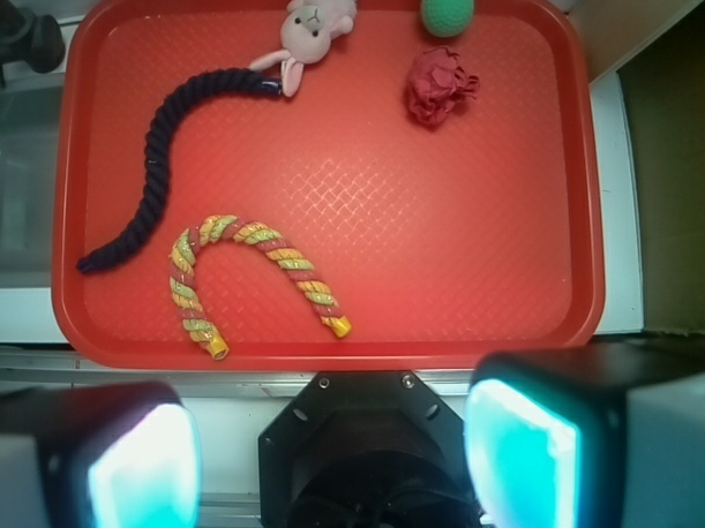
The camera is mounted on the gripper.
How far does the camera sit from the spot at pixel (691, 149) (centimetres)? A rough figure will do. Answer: Around 27 centimetres.
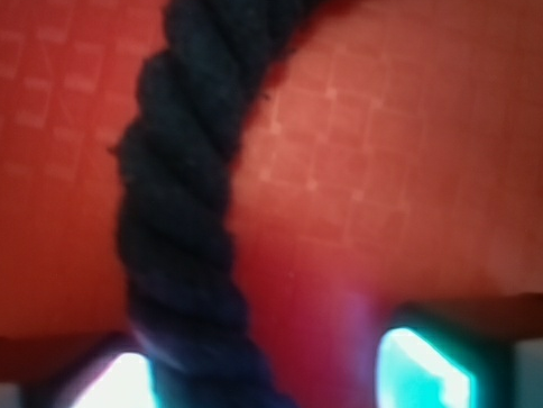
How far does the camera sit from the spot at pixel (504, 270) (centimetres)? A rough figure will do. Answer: Around 6 centimetres.
